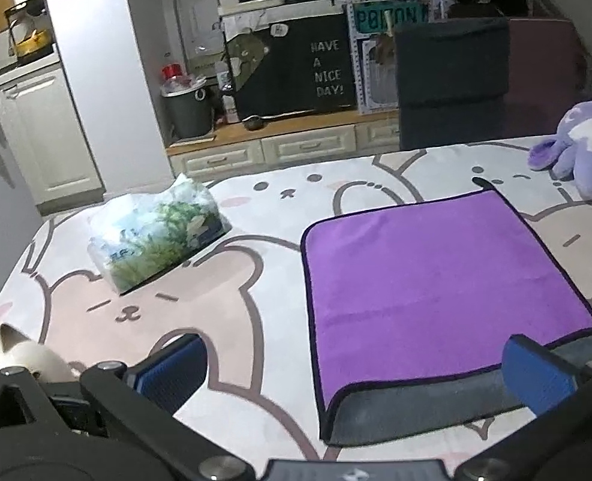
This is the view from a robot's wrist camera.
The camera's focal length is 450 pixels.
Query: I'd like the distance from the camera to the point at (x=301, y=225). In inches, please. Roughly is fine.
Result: Maybe 24in.
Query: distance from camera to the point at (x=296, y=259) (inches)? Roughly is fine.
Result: It's roughly 22in from the lens.
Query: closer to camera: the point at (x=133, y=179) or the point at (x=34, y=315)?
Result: It looks like the point at (x=34, y=315) is nearer.
